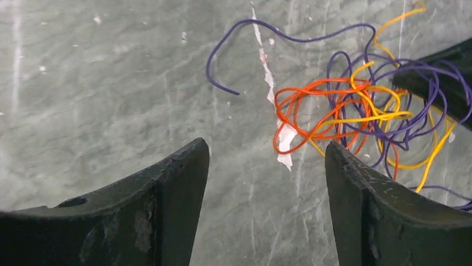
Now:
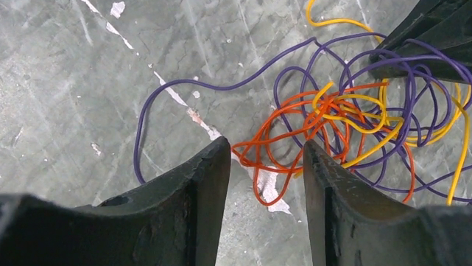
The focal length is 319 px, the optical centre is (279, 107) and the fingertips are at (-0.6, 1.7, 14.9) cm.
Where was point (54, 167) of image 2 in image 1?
[147, 32]
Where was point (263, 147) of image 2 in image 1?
[294, 106]
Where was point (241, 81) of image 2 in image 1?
[305, 51]
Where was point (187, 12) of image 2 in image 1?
out of view
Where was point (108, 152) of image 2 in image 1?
[191, 44]
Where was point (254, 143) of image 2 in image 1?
[290, 100]
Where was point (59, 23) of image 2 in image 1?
out of view
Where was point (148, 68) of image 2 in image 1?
[249, 3]
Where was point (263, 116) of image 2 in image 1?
[307, 84]
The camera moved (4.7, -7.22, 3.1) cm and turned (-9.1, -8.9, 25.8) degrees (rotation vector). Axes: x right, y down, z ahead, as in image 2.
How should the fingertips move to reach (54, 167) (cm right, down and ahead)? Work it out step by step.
Match in image 1: (147, 32)
Lens distortion: small
Corrected for the turn = (147, 32) rotated by (9.1, 8.9, -25.8) degrees = (167, 38)
Disparity in y = 38 - 167 = -129 px
Pixels from centre = 38 - 107 = -69 px
Depth = (focal length × move down - pixels from centre × move ahead) / disparity = (319 × (-7.22) - (-69) × 3.1) / (-129) = (-2303.18 - (-213.9)) / (-129) = -2089.28 / (-129) = 16.2 cm
Right of the camera = (x - centre x) × depth / focal length = (54 - 279) × 16.2 / 319 = -11.4 cm
Down from the camera = (y - centre y) × depth / focal length = (167 - 107) × 16.2 / 319 = 3.0 cm
From the fingertips = (right, down, depth) - fingertips = (-11.4, 3.0, 16.2) - (-0.6, 1.7, 14.9) = (-10.8, 1.3, 1.3) cm
Would the fingertips close on that exact spot? no
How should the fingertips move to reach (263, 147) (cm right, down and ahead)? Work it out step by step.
Match in image 1: (294, 106)
Lens distortion: small
Corrected for the turn = (294, 106) rotated by (9.1, 8.9, -25.8) degrees = (330, 38)
Disparity in y = 38 - 147 = -109 px
Pixels from centre = 38 - 107 = -69 px
Depth = (focal length × move down - pixels from centre × move ahead) / disparity = (319 × (-7.22) - (-69) × 3.1) / (-109) = (-2303.18 - (-213.9)) / (-109) = -2089.28 / (-109) = 19.2 cm
Right of the camera = (x - centre x) × depth / focal length = (263 - 279) × 19.2 / 319 = -1.0 cm
Down from the camera = (y - centre y) × depth / focal length = (147 - 107) × 19.2 / 319 = 2.4 cm
From the fingertips = (right, down, depth) - fingertips = (-1.0, 2.4, 19.2) - (-0.6, 1.7, 14.9) = (-0.4, 0.7, 4.3) cm
Would the fingertips close on that exact spot? no
